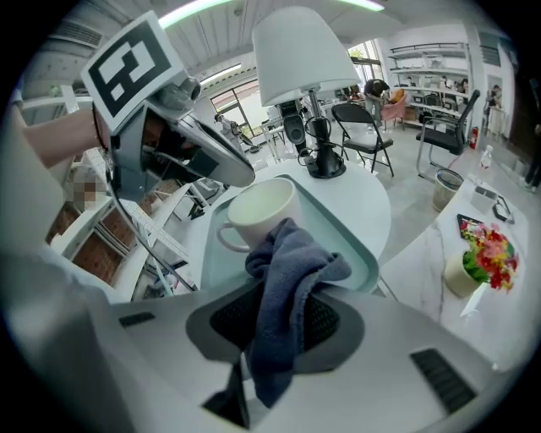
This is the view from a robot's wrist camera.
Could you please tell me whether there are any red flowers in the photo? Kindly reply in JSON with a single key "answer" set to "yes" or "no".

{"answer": "yes"}

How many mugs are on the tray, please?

One mug.

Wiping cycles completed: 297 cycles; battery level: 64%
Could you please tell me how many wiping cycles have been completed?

297 wiping cycles have been completed.

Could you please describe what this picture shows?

A gripper holds a dark blue cloth near a white mug on a tray, with a white-shaded lamp on the round table and a bright room with chairs and shelves behind.

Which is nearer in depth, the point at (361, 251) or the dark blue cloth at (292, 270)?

The dark blue cloth at (292, 270).

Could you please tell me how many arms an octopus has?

An octopus has eight arms.

